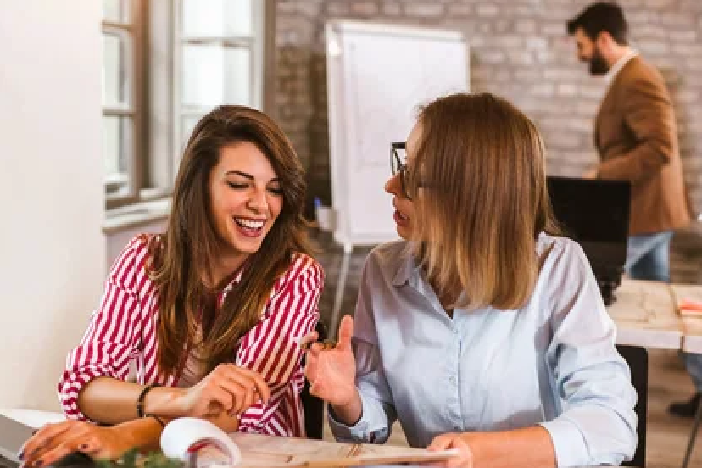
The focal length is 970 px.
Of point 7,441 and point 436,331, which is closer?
point 7,441

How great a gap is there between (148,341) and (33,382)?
4.26ft

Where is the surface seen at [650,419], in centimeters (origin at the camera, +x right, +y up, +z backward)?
(125, -77, -401)

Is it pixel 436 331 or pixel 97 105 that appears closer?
pixel 436 331

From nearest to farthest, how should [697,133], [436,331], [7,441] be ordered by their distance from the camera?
1. [7,441]
2. [436,331]
3. [697,133]

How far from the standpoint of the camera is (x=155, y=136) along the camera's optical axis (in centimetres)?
425

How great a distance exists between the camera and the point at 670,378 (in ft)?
15.3

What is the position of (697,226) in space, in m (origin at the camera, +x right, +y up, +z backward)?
(1.75, 0.04, -4.88)

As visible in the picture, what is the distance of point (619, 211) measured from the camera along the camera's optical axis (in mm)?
2954

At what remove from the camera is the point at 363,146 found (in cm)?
445

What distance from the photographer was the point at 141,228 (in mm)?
3702

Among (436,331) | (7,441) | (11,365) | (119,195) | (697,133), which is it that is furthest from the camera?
(697,133)

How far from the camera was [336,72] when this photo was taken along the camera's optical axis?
14.6 feet

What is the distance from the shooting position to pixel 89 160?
3083 millimetres

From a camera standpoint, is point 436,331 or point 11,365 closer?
point 436,331

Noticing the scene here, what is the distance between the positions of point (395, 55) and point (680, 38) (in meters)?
1.50

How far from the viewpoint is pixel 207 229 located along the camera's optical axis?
178cm

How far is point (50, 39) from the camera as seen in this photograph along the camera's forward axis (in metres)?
2.84

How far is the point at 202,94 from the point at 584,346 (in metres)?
3.21

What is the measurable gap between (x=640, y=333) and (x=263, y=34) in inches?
105

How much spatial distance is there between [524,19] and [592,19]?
1.04m

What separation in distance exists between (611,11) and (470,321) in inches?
113

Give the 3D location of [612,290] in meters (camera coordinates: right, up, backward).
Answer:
(0.83, -0.18, -3.07)
